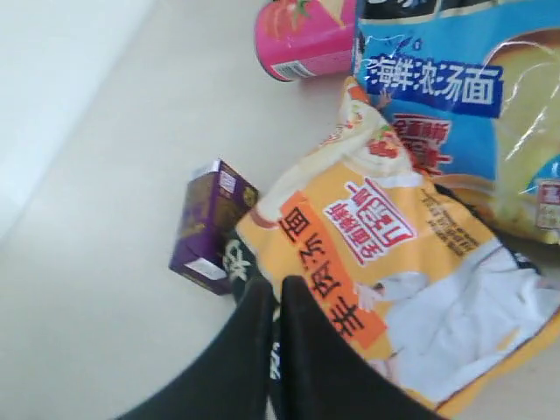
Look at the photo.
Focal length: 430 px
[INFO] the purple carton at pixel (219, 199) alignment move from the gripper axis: left: 1.6 in, then down: 1.6 in
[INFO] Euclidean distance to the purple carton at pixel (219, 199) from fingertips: 7.7 in
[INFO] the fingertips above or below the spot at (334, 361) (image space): above
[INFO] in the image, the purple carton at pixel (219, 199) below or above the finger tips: above
